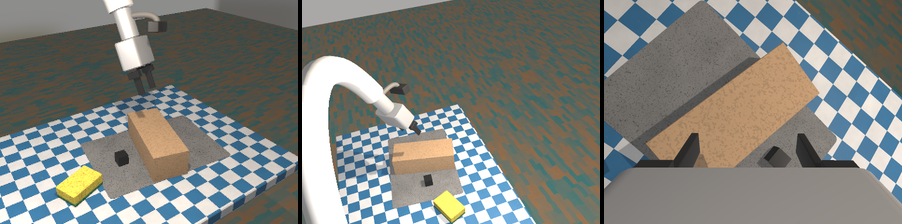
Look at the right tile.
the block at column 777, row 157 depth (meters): 0.28
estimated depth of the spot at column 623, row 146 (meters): 0.26
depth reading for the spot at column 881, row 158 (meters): 0.36
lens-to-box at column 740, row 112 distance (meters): 0.23
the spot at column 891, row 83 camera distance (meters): 1.53
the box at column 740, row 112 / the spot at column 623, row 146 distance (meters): 0.17
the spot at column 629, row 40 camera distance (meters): 0.27
